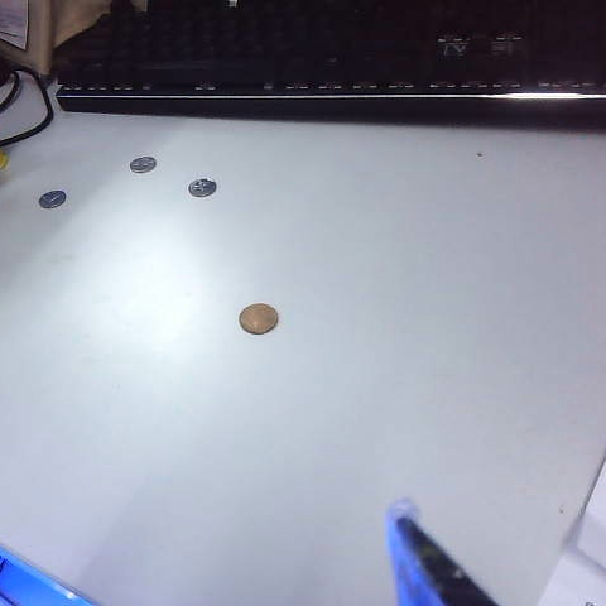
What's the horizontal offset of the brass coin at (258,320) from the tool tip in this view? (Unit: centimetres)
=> 2.4 cm to the right
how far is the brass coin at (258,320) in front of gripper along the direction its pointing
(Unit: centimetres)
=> 18.6 cm
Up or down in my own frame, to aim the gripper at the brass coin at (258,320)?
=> down
